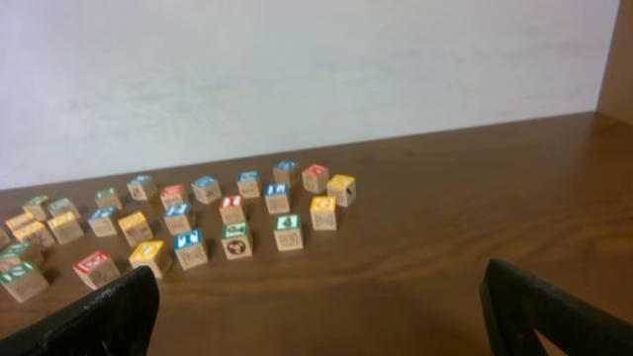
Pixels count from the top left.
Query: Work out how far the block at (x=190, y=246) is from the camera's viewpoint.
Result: Close to 36.1 cm.
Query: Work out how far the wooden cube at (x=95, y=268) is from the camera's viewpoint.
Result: Close to 34.8 cm.
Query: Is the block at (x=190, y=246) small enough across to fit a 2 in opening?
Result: yes
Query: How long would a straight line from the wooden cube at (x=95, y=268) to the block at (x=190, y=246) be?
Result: Roughly 10.3 cm.
